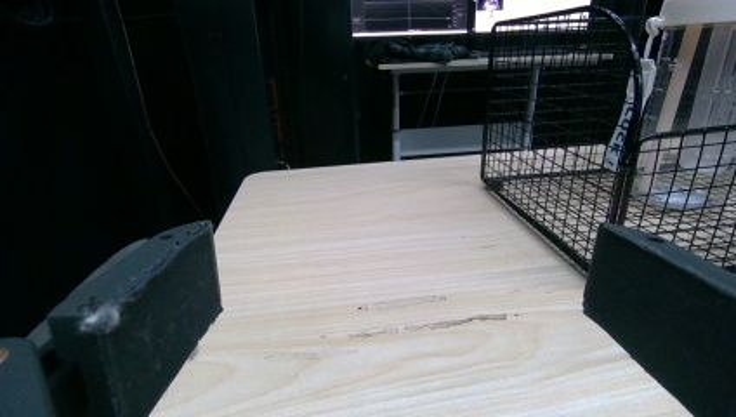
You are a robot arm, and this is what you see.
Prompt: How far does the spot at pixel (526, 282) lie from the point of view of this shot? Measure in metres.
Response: Somewhere near 0.256 m.

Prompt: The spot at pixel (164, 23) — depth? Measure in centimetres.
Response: 122.8 cm, roughly.

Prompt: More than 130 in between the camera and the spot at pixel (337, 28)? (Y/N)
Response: N

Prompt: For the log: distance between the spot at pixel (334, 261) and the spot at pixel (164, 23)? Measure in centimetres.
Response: I get 130.8 cm.

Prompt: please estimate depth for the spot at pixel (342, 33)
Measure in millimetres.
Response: The depth is 1532 mm.

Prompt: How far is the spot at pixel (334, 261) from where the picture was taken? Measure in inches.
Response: Close to 11.5 in.

